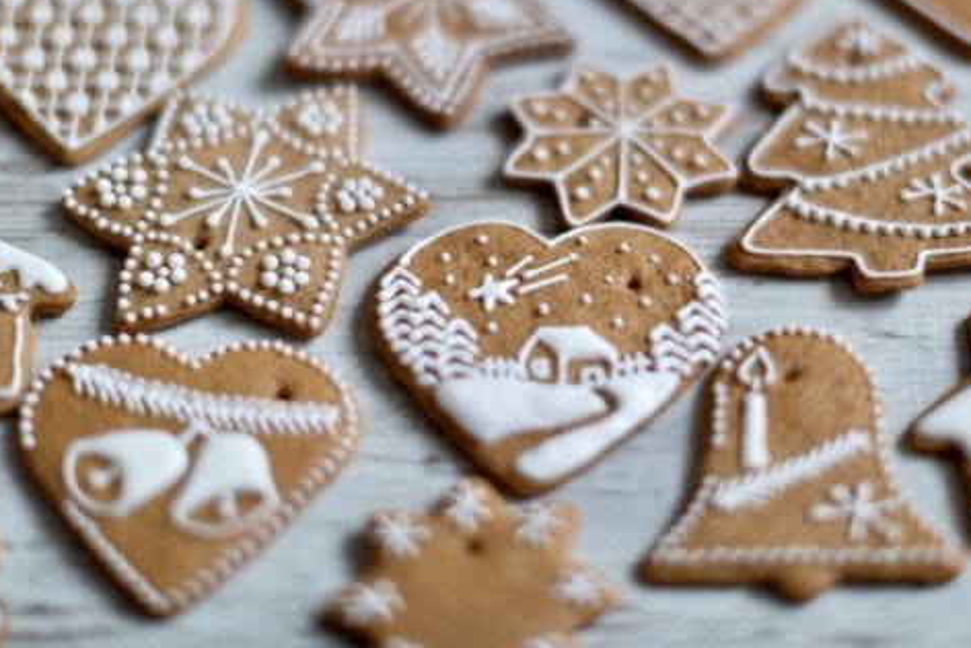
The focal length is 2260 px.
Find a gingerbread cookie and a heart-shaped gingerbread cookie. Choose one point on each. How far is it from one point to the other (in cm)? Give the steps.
Gingerbread cookie: at (241, 210), depth ≈ 51.1 cm
Heart-shaped gingerbread cookie: at (548, 338), depth ≈ 48.8 cm
Gap in the image plane ≈ 7.5 cm
Depth gap = 51.1 − 48.8 = 2.3 cm
Total distance = √(gap in the image plane² + depth gap²) = √(7.5² + 2.3²) = 7.8 cm
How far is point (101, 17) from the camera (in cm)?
55.0
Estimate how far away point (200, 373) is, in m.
0.482
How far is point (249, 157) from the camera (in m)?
0.522
